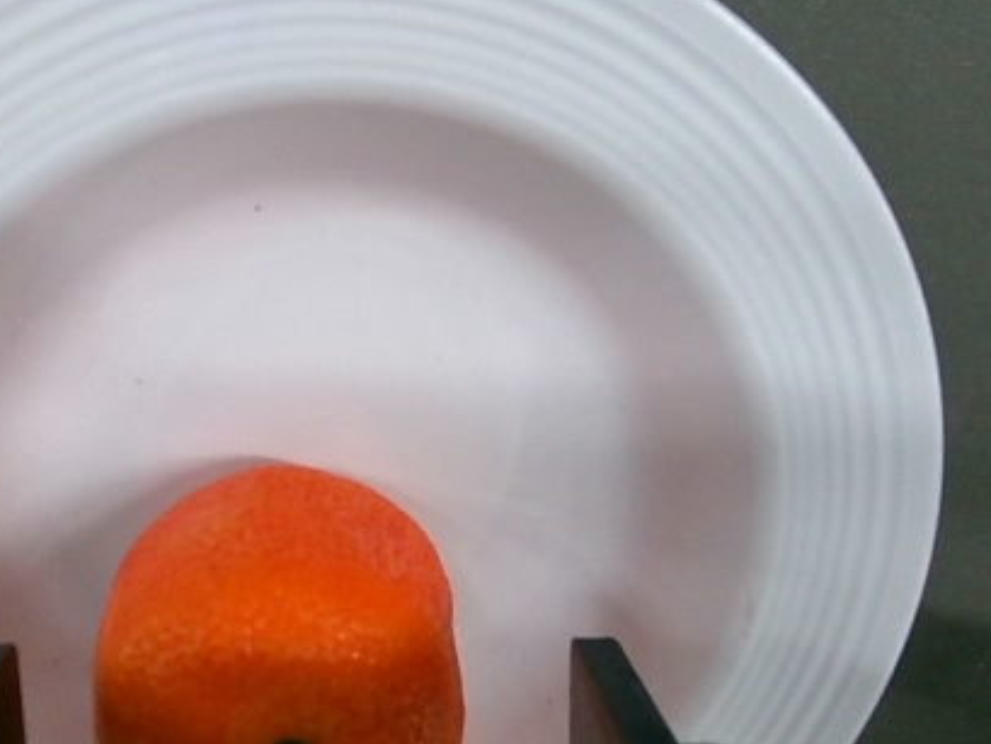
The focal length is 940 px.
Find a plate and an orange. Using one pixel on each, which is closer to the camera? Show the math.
Plate: at (386, 180), depth ≈ 16.1 cm
Orange: at (279, 699), depth ≈ 13.4 cm
Depths: 13.4 < 16.1
Closer to the camera: orange
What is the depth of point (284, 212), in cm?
16.3
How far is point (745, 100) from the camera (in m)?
0.147
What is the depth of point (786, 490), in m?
0.170
